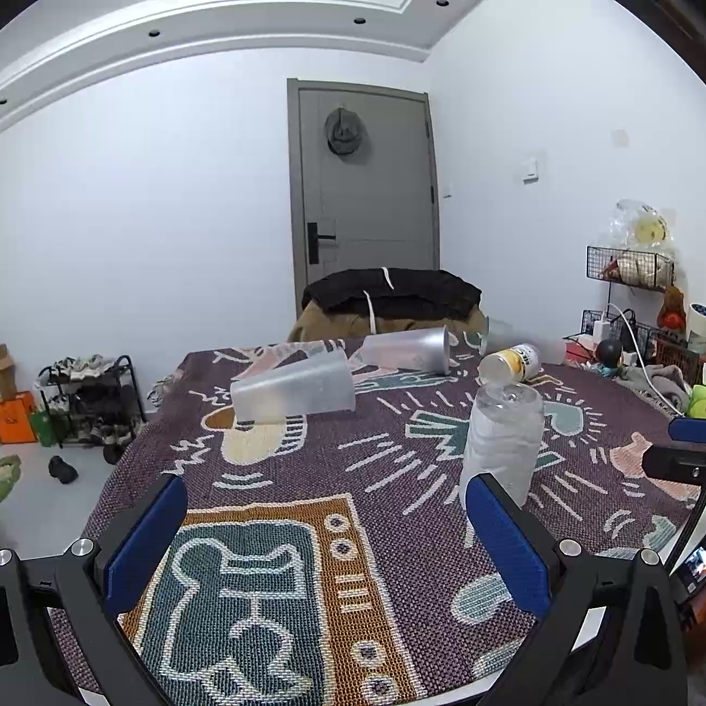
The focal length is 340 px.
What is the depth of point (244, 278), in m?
1.751
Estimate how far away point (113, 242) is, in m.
1.517
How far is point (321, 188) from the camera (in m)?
1.635
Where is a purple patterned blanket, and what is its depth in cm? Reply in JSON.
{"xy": [326, 569], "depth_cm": 20.9}
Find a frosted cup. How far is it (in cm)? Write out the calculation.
Pixel: (310, 385)
Opposite edges: (232, 402), (352, 378)
Apparent size = √((352 − 232)² + (402 − 378)²) = 122 px
Actual size ≈ 15.2 cm
Depth = focal length × actual size / apparent size = 340 × 15.2 / 122 = 42.4 cm
